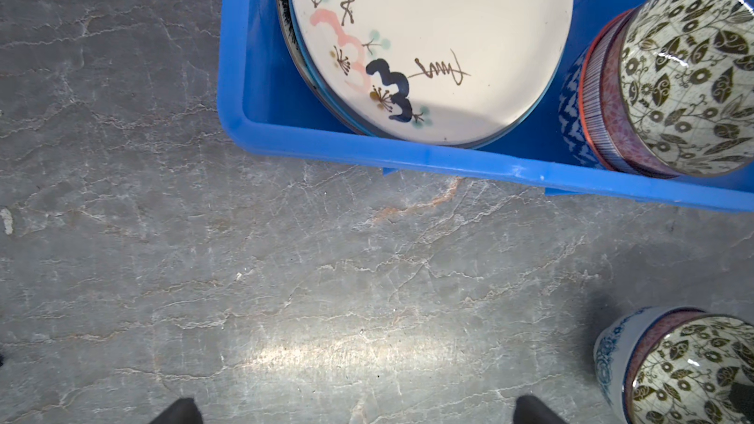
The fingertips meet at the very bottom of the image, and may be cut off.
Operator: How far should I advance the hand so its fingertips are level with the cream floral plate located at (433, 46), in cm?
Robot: 19.9 centimeters
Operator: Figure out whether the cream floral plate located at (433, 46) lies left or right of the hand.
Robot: right
